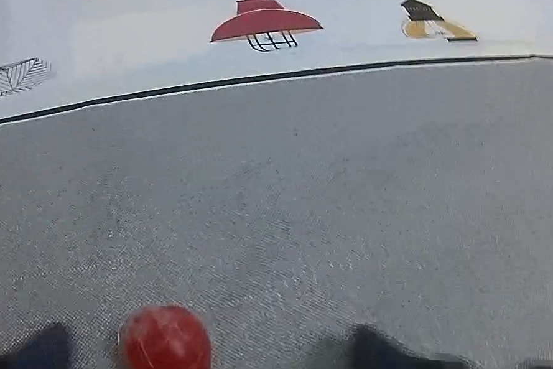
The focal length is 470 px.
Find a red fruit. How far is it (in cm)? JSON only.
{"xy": [165, 342], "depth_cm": 14.3}
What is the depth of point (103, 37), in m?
0.307
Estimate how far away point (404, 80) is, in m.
0.265
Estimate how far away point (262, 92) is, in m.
0.260
